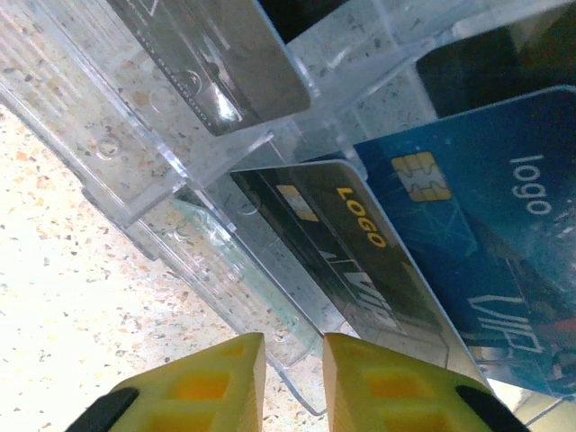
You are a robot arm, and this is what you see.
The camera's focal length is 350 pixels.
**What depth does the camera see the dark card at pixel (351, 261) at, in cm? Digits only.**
8.6

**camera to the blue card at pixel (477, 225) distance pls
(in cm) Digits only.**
6.6

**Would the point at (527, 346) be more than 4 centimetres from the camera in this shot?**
yes

